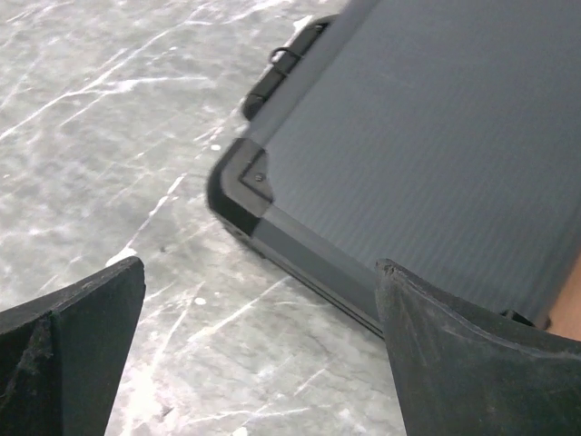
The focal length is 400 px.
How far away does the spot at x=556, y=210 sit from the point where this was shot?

23.9 centimetres.

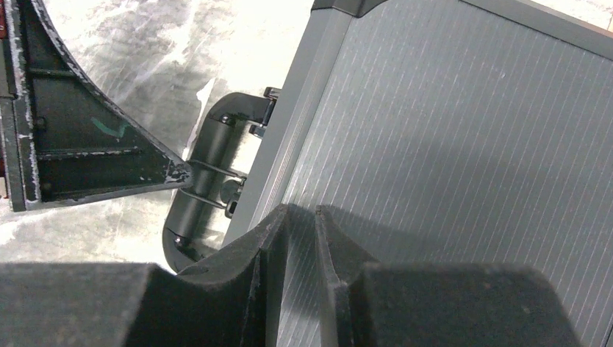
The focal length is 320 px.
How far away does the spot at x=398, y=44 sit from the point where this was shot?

15.2 centimetres.

